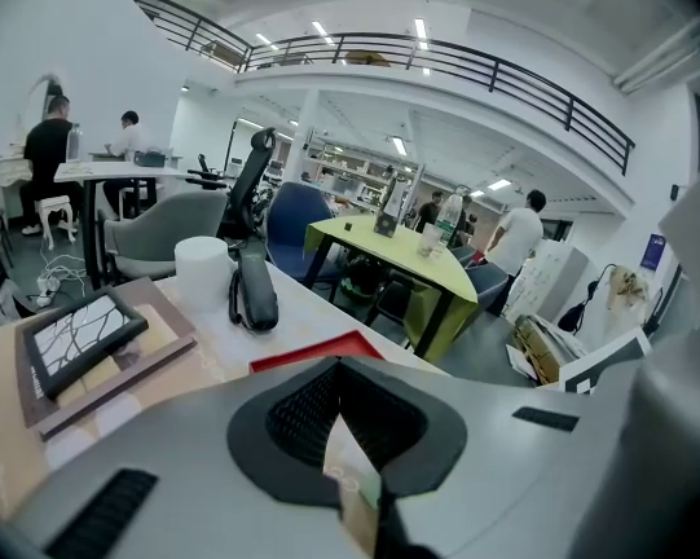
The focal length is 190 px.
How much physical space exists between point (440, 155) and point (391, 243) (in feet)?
14.327

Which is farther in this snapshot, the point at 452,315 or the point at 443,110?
the point at 443,110

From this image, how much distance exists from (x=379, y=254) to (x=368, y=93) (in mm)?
3022

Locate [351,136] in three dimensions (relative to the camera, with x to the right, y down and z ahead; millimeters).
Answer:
(73, -3422, 3973)

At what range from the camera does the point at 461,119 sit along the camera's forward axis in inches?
78.11

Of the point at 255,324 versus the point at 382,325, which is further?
the point at 382,325

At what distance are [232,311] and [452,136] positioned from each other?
423.1 centimetres

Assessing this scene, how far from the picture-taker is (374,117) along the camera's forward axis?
120.45 inches

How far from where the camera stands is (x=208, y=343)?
0.229 meters

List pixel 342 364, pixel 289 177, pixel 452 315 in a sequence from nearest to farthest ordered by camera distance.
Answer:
pixel 342 364, pixel 452 315, pixel 289 177

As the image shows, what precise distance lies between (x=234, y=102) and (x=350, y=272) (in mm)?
5385

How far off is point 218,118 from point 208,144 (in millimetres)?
686

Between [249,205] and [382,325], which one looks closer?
[249,205]

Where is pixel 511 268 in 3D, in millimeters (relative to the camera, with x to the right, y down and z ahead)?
(1678, -84, 1719)

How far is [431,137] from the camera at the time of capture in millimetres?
3221

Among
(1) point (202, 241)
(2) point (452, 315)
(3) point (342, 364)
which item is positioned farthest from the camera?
(2) point (452, 315)

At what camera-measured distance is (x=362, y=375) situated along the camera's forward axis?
0.286ft

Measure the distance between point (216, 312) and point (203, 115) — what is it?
18.211 feet

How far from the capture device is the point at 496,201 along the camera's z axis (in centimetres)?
410.0

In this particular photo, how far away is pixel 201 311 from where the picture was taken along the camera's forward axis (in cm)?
26.1

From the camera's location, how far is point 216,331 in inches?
9.85

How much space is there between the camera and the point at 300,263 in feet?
3.365

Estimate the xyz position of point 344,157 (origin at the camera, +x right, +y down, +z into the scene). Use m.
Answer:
(-0.071, -2.207, 3.124)
